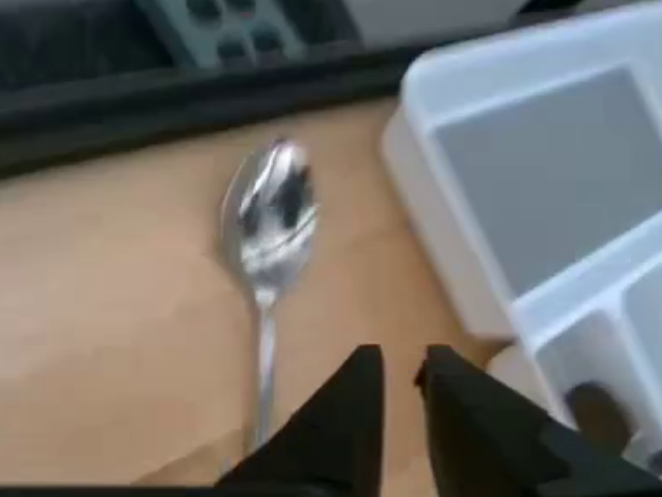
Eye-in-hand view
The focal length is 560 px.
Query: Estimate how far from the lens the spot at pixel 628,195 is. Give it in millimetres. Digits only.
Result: 334
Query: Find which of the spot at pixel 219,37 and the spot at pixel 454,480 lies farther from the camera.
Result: spot at pixel 219,37
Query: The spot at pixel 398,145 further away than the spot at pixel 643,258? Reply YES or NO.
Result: NO
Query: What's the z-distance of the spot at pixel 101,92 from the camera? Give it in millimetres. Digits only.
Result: 215
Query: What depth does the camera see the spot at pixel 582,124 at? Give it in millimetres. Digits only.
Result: 335
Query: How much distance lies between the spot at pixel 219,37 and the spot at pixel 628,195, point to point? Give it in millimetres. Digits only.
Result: 251
